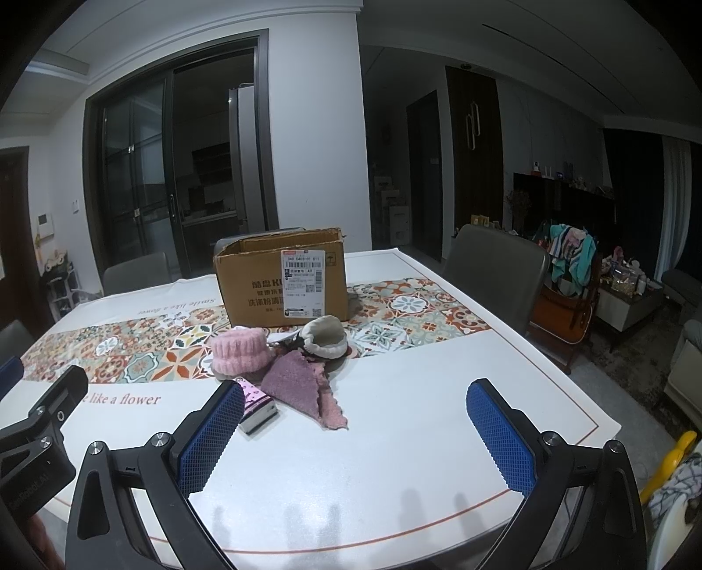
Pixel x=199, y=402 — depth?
31.0 cm
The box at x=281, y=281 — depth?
45.0 cm
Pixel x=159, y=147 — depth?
126.7 cm
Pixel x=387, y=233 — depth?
374.7 cm
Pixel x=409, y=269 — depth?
73.6 cm
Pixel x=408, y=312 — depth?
51.2 cm
